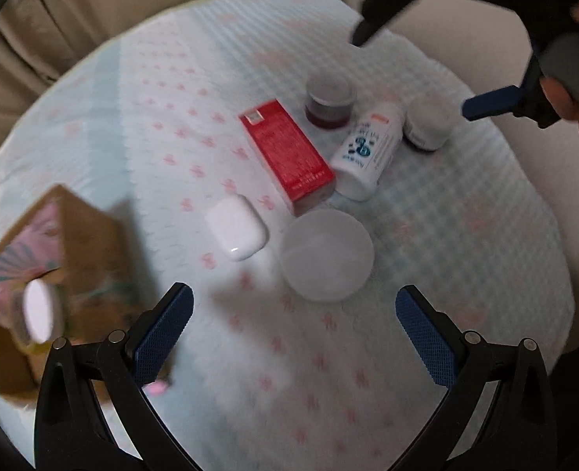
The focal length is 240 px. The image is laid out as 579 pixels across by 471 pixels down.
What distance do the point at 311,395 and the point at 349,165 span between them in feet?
0.653

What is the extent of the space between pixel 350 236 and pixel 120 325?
20.6cm

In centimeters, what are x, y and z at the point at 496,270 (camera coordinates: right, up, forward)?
(23.1, -4.4, 19.4)

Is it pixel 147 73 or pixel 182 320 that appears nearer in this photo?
pixel 182 320

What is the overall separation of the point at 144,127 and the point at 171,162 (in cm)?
8.5

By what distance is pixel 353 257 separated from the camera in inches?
7.00

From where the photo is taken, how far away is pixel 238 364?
0.595ft

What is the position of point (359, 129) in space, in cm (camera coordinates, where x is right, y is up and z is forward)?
(6.6, 10.0, 20.5)

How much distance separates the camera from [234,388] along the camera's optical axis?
0.174 metres

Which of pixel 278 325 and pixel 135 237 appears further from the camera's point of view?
pixel 135 237

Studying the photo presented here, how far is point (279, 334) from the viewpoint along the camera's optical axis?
0.620 feet

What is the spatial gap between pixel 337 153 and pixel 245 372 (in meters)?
0.207

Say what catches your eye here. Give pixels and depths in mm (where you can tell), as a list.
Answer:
- grey-lidded jar (330,101): 210 mm
- red box (286,156): 193 mm
- white-lidded jar (429,123): 208 mm
- white case (236,227): 213 mm
- round white lid (327,254): 179 mm
- cardboard box (42,272)

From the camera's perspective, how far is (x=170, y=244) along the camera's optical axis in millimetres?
211

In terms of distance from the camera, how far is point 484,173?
0.749 feet

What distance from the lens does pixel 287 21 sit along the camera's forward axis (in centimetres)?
32.0

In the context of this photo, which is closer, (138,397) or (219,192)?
(138,397)

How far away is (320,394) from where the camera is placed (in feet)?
0.563
